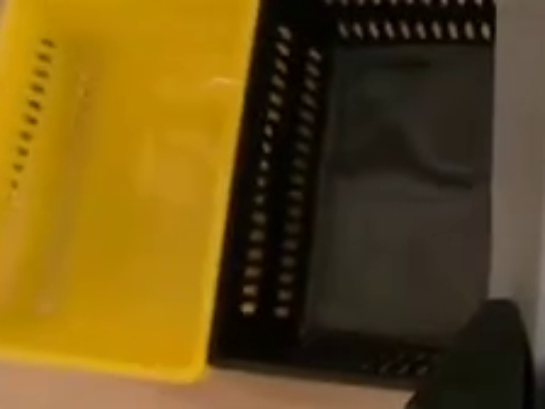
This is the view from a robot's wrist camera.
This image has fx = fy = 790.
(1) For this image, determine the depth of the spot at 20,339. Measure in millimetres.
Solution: Maybe 341 mm.
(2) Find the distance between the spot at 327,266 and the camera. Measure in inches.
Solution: Roughly 13.7 in from the viewpoint.
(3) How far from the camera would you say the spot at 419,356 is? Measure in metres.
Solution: Estimated at 0.302 m.
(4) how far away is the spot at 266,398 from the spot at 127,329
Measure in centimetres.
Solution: The distance is about 16.2 cm.
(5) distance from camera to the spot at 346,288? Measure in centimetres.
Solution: It's about 34.2 cm away.
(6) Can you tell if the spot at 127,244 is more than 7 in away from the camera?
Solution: Yes
